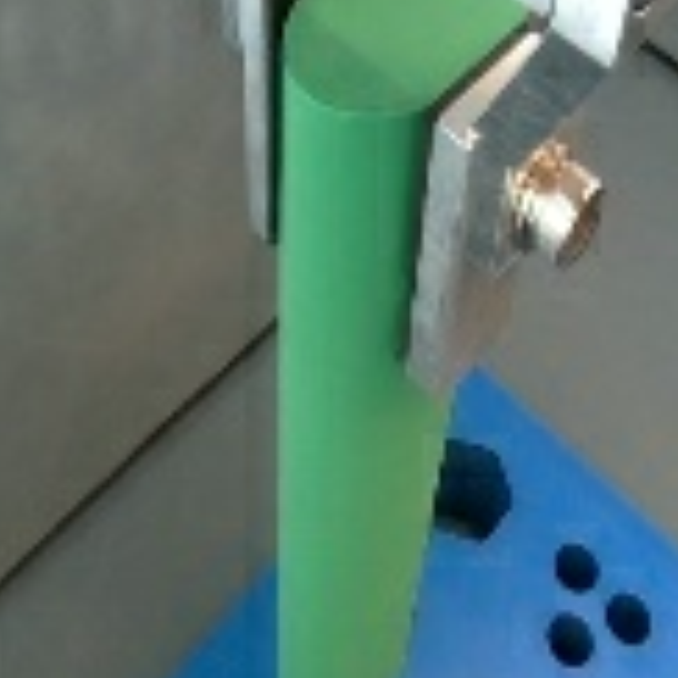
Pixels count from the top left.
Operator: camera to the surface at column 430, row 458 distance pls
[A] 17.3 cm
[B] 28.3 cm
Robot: [A] 17.3 cm
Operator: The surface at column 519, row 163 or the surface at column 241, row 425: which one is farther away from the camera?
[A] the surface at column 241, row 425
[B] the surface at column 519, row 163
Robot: [A] the surface at column 241, row 425
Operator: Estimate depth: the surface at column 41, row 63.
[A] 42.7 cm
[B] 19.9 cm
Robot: [A] 42.7 cm
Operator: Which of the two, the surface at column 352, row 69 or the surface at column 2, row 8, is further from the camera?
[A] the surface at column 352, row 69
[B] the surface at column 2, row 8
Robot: [B] the surface at column 2, row 8
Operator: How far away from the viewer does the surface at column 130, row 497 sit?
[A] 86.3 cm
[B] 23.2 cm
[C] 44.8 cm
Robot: [C] 44.8 cm
